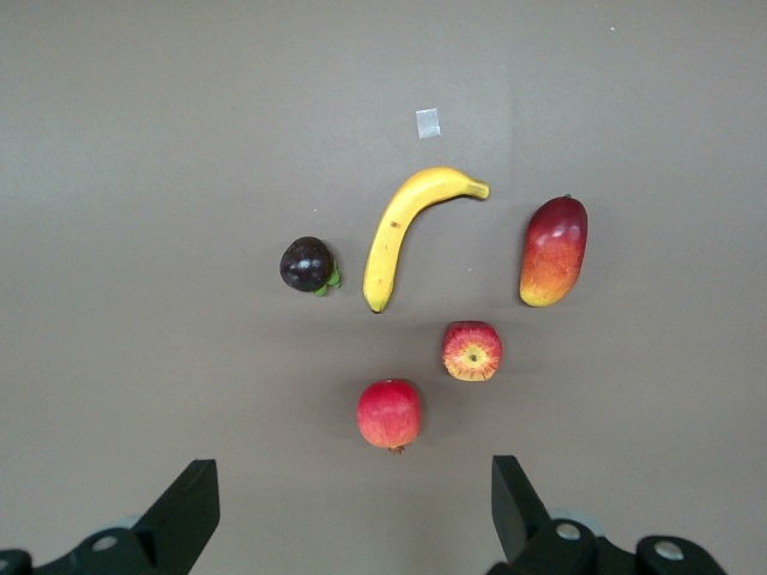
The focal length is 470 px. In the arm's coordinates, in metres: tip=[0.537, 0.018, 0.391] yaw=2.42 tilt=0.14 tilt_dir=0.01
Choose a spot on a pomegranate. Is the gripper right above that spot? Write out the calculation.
Pomegranate: at (390, 413)
Going straight down, the gripper lands at: (413, 284)
Gap right in the picture ≈ -0.024 m
Gap up in the picture ≈ -0.134 m
Picture right, in the arm's axes = (cos(yaw), sin(yaw)) = (cos(2.42), sin(2.42)) = (-0.751, 0.661)
Picture up, in the arm's axes = (-sin(yaw), cos(yaw)) = (-0.661, -0.751)
Move = gap right × picture right + gap up × picture up = -0.024 × (-0.751, 0.661) + (-0.134) × (-0.661, -0.751) = (0.107, 0.085) m
Goal = tip + move = (0.537, 0.018) + (0.107, 0.085) = (0.644, 0.103) m
Length of the move = √(0.107² + 0.085²) = 0.137 m
Lined up (within 0.02 m)? 0.137 ≥ 0.02, so no
